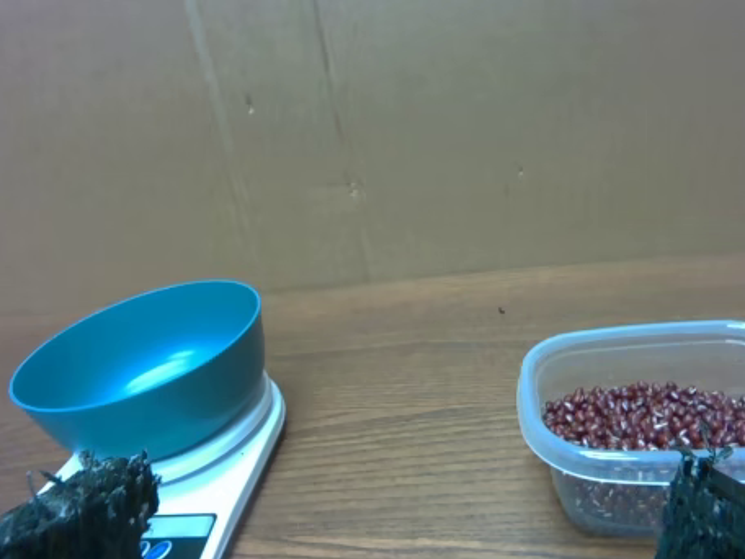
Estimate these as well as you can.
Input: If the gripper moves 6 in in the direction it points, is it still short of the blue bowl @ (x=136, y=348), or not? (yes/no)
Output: yes
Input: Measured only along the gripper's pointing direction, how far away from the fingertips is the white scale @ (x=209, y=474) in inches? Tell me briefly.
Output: 7.6 in or so.
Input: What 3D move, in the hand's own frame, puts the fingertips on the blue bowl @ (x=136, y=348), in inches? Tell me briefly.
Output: Move 9.1 in left, 6.0 in down and 11.9 in forward.
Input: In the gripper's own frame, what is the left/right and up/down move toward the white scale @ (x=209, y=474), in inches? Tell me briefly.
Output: The gripper should go 5.3 in left and 7.2 in down.
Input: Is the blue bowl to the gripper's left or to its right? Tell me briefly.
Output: Looks like left.
